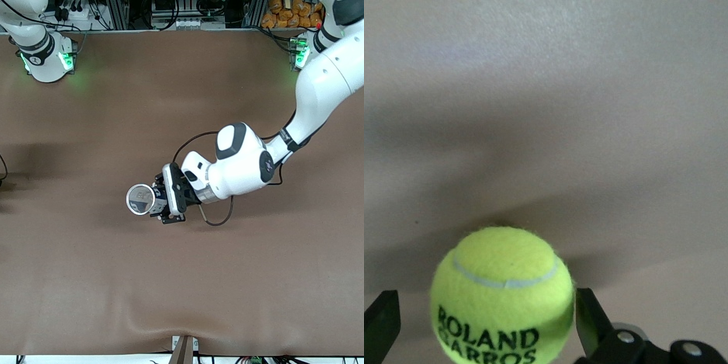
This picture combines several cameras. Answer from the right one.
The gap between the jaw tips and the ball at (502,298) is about 5.2 centimeters.
